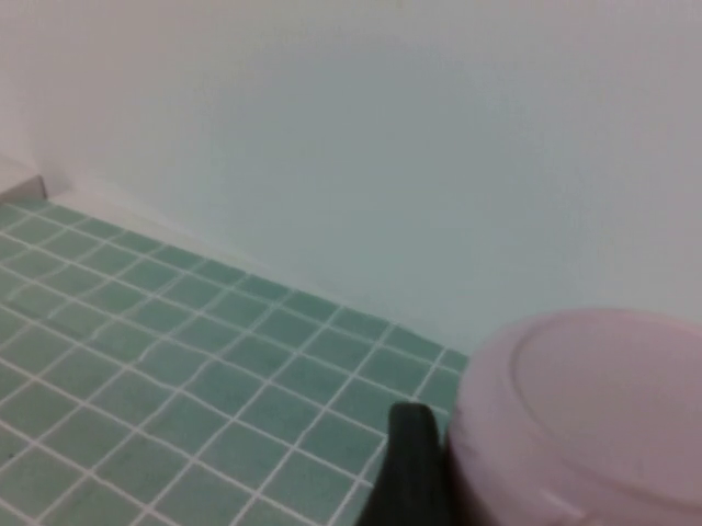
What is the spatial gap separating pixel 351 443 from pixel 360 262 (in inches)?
5.91

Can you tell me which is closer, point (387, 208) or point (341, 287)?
point (387, 208)

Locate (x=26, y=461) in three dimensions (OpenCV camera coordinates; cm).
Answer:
(-19.6, 11.8, 41.4)

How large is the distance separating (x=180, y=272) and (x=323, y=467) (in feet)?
0.83

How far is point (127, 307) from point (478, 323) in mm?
284

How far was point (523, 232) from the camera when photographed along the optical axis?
0.43 metres

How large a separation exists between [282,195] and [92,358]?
19.1cm

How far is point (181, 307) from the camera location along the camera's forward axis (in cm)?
55.1

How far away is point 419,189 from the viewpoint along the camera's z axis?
45.9 centimetres

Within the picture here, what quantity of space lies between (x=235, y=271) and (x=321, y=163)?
153mm

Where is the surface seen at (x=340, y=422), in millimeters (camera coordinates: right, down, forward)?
(-1, 102, 449)

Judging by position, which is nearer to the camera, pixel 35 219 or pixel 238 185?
pixel 238 185

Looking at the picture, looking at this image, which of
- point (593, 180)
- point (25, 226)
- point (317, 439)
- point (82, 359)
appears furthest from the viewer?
point (25, 226)

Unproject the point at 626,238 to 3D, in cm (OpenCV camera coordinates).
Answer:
(16.6, -2.0, 39.0)

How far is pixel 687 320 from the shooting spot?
394 mm

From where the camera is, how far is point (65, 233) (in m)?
0.64

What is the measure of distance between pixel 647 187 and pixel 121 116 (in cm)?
44.1

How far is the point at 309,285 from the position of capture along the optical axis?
0.57 m

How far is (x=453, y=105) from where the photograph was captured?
0.42m

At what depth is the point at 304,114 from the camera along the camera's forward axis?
1.590ft

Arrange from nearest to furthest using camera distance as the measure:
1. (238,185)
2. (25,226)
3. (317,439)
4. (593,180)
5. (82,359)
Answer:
(593,180), (317,439), (82,359), (238,185), (25,226)

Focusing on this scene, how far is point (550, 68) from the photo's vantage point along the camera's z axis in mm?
375

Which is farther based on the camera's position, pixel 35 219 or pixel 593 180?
pixel 35 219
